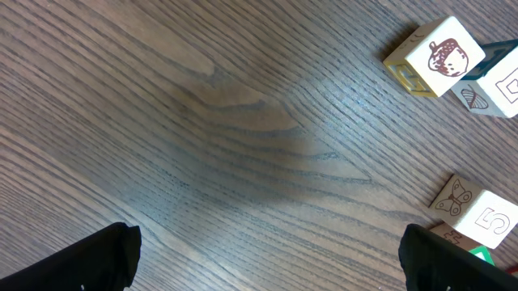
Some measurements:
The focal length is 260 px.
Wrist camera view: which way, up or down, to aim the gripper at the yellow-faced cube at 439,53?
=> Up.
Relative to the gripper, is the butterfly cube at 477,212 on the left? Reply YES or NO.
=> NO.
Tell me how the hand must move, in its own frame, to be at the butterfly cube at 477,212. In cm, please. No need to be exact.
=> Right 13 cm / down 3 cm / forward 5 cm.
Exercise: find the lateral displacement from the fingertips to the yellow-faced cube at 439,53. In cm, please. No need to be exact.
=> Right 10 cm.
